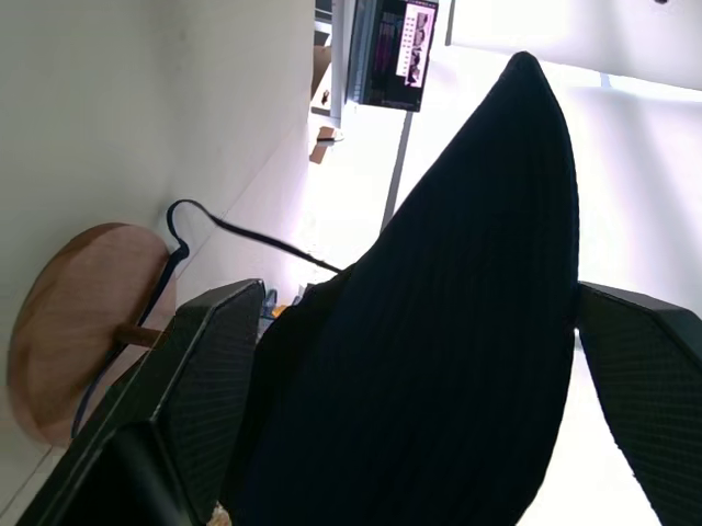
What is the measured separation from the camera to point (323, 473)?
0.338 feet

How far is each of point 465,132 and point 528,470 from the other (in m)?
0.08

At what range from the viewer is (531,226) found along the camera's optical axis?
10.3 centimetres

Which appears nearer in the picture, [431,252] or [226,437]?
[226,437]

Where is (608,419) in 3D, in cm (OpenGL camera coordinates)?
(5.3, -3.1, -8.6)

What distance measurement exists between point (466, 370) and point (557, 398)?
0.02 metres

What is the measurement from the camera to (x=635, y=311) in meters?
0.08

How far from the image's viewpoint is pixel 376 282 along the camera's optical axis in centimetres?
11.2

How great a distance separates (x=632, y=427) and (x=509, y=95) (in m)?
0.08

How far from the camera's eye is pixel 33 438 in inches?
8.76

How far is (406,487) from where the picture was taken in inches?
3.81

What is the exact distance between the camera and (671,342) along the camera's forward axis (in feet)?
0.23

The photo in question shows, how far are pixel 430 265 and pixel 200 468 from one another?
67 millimetres

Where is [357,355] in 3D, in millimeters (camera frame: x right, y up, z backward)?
(3, -23, -108)

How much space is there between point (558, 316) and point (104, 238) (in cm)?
23.8

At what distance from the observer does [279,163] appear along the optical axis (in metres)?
0.63

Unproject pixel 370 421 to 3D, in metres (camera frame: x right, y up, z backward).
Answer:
(0.006, -0.038, -0.102)

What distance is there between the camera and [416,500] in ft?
0.31

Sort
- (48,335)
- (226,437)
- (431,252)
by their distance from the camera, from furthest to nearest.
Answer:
1. (48,335)
2. (431,252)
3. (226,437)

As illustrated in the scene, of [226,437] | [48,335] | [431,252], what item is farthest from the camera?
[48,335]

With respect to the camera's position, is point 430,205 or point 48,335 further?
point 48,335

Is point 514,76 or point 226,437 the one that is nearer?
point 226,437

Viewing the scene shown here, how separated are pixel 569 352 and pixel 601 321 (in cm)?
1.2
